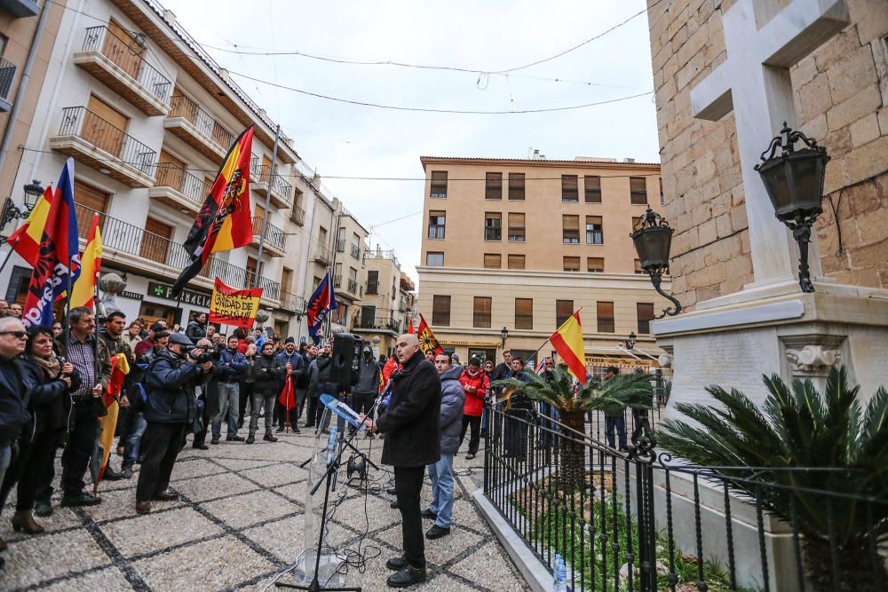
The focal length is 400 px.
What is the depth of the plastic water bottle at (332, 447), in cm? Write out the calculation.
Edges: (334, 424), (329, 464)
True span ≈ 30.6 cm
Span in the image = sqrt((334 - 329)^2 + (464 - 424)^2) = 40 px
Depth = focal length * true span / span in the image = 400 * 30.6 / 40 = 306.0 cm
